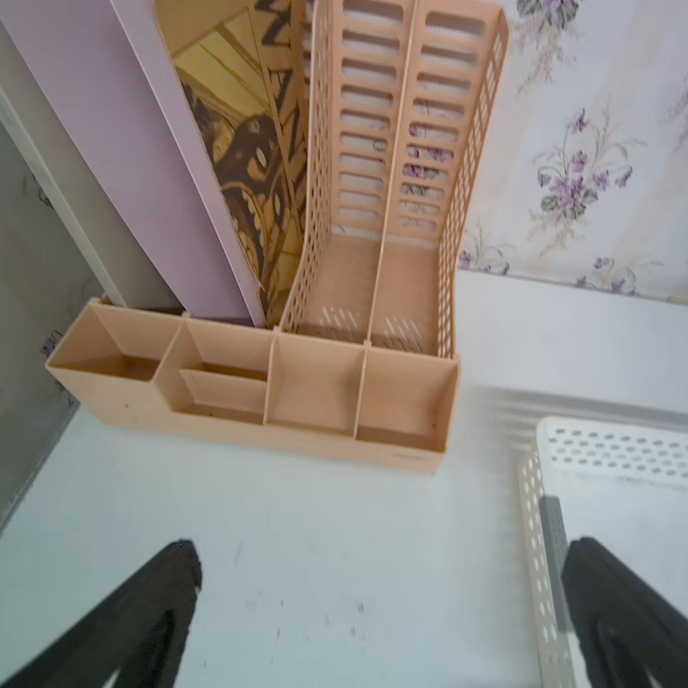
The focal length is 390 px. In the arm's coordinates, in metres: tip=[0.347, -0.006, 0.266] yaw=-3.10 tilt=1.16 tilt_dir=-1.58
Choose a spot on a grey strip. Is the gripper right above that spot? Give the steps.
Grey strip: at (556, 543)
Spot straight below the gripper: (344, 639)
Error right in the image ≈ 0.141 m
Error up in the image ≈ 0.047 m
Image right, in the arm's axes = (cos(yaw), sin(yaw)) = (cos(-3.10), sin(-3.10)) = (-0.999, -0.042)
Image up, in the arm's axes = (-sin(yaw), cos(yaw)) = (0.042, -0.999)
Move = error right · image right + error up · image up = 0.141 · (-0.999, -0.042) + 0.047 · (0.042, -0.999) = (-0.139, -0.053) m
New position = tip + move = (0.347, -0.006) + (-0.139, -0.053) = (0.208, -0.059) m
Length of the move = √((-0.139)² + (-0.053)²) = 0.149 m
Lined up (within 0.02 m)? 0.149 ≥ 0.02, so no
